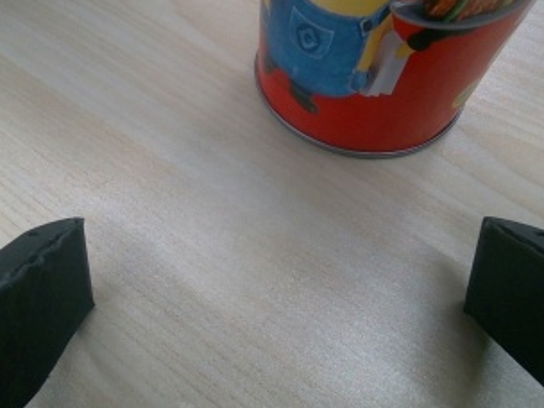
pixel x=455, y=145 depth from viewpoint: 12.3 centimeters
distance from camera to the can near x=389, y=68: 9.0 centimeters
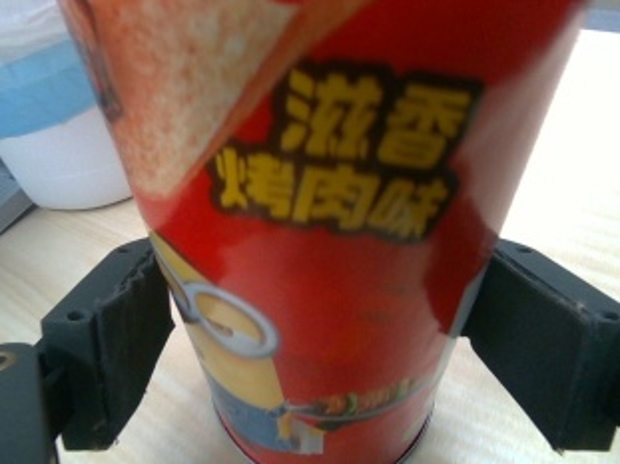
the can near x=323, y=241 depth from viewpoint: 4.9 centimeters
distance from camera to pixel x=266, y=269: 5.3 centimeters
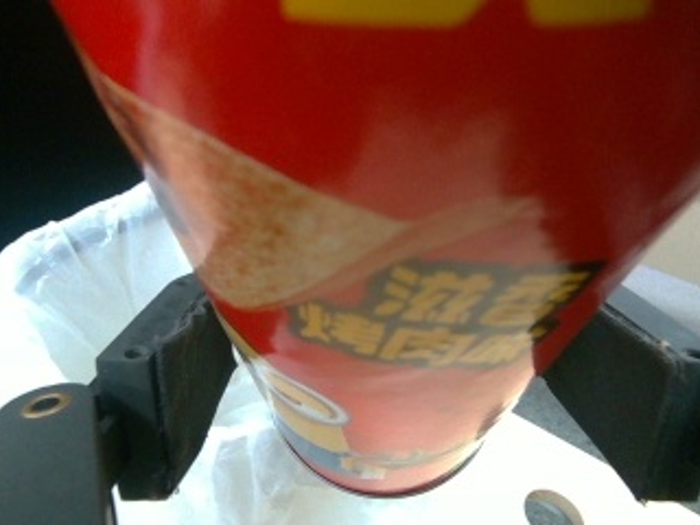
pixel x=620, y=390 depth from viewpoint: 7.6 centimeters
distance from camera to pixel x=68, y=252: 25.4 centimeters
